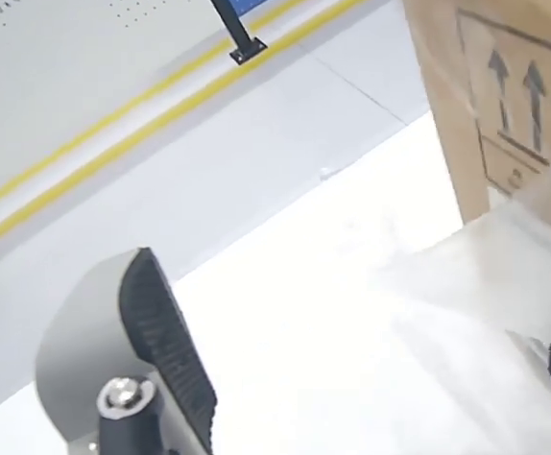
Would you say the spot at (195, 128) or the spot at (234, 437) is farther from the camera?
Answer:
the spot at (195, 128)
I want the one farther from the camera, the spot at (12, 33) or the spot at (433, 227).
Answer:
the spot at (12, 33)
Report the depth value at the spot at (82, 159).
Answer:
approx. 1.94 m
